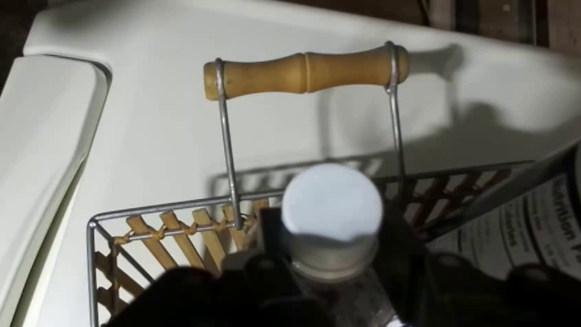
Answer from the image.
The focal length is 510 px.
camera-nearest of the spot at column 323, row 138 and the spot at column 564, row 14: The spot at column 323, row 138.
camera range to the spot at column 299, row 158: 39.5cm.
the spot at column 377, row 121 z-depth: 41.3cm.
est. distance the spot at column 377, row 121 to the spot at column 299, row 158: 7.0cm.
